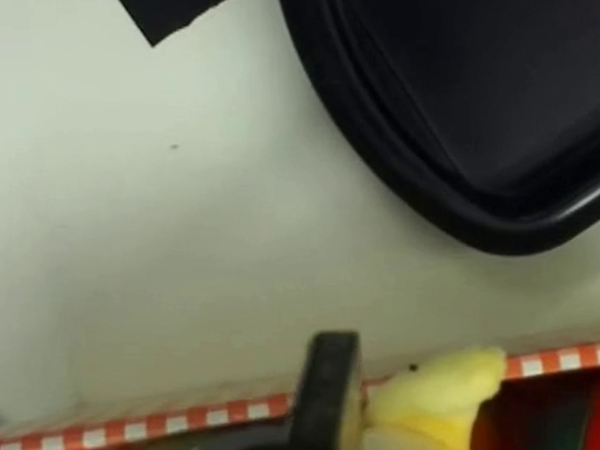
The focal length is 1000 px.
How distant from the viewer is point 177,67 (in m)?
0.351

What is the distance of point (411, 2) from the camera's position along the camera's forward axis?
34.4 centimetres

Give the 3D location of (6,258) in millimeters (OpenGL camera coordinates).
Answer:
(-100, -12, -362)

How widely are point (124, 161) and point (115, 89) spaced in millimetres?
25

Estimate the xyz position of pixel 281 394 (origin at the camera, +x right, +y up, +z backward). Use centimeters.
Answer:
(-0.4, -4.5, -26.9)

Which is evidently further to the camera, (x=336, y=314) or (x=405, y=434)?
(x=336, y=314)

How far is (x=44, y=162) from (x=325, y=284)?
0.105 m

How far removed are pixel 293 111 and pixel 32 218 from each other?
0.319 ft

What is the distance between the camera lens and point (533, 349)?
275 millimetres

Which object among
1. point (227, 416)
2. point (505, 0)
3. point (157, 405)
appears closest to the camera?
point (227, 416)

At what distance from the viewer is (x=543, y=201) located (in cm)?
33.7

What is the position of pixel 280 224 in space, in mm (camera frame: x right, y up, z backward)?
(-6, 0, -359)

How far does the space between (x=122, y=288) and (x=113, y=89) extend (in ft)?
0.228

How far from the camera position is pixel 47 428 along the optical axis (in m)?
0.279

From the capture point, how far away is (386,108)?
12.80 inches

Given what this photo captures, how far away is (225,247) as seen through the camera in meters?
0.361

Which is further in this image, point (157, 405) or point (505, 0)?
point (505, 0)

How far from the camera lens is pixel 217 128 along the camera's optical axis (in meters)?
0.354

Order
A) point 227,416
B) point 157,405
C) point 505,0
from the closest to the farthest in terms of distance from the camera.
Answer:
point 227,416, point 157,405, point 505,0

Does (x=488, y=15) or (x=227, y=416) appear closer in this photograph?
(x=227, y=416)

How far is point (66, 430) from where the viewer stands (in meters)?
0.271

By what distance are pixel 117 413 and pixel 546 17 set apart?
193 mm

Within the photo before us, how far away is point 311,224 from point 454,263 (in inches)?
2.12
